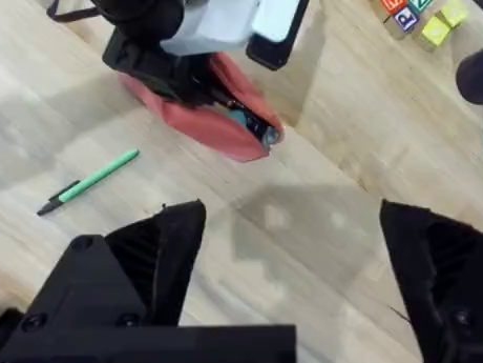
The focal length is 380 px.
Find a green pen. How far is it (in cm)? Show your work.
Location: (107, 169)
Edges: (37, 213), (138, 151)
Span in pixels = √((138 - 37)² + (213 - 151)²) = 119 px
True span ≈ 14.8 cm
Distance = focal length · true span / span in pixels = 380 · 14.8 / 119 = 47.3 cm
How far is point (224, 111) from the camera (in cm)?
49.0
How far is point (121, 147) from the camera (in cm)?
50.4
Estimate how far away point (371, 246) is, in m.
0.543
